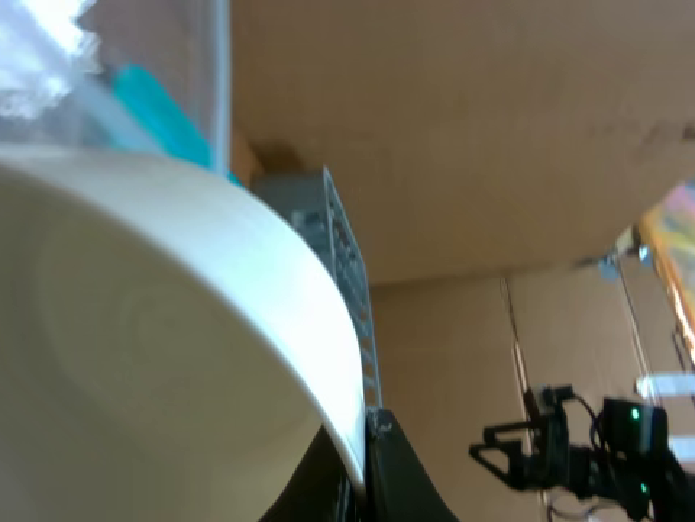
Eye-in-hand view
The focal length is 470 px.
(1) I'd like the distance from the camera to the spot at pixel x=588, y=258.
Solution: 121.0 cm.
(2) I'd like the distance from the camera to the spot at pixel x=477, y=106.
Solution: 62.3 cm.
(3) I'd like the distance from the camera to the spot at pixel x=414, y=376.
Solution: 120.4 cm.
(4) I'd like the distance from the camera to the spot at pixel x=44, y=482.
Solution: 12.5 cm.
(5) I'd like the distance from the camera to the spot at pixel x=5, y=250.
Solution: 11.0 cm.
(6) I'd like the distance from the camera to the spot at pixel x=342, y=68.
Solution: 54.9 cm.
